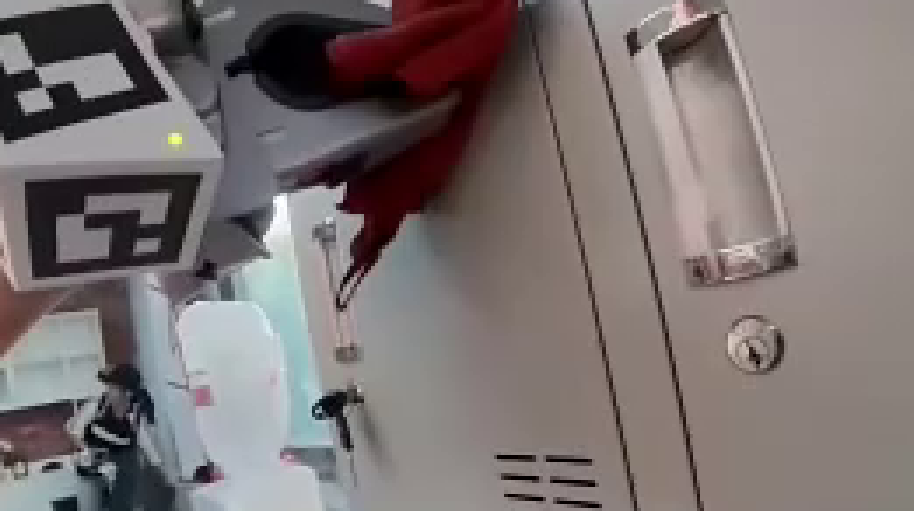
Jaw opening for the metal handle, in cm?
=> I'd put it at 3.8 centimeters.
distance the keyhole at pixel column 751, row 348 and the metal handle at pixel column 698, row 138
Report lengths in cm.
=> That's roughly 7.8 centimeters.
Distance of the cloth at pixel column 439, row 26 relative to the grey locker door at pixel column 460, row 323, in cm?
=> roughly 15.3 centimeters
